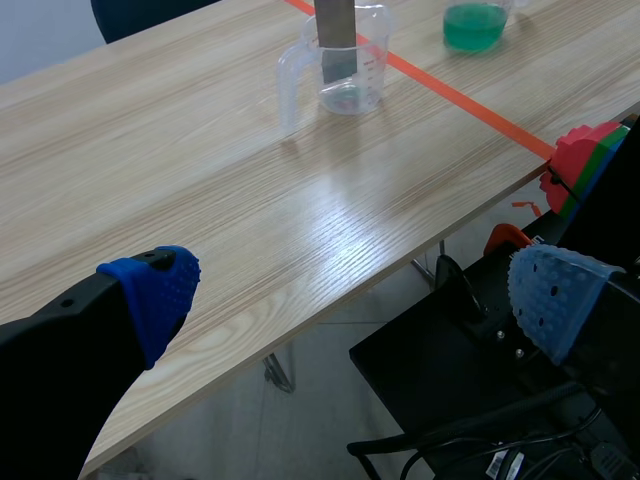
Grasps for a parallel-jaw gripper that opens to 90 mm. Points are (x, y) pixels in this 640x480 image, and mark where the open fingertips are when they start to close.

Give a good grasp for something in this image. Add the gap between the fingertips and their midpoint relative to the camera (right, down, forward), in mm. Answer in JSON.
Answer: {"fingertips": [[442, 295], [475, 275]], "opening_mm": 56, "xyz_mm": [188, 51, 541]}

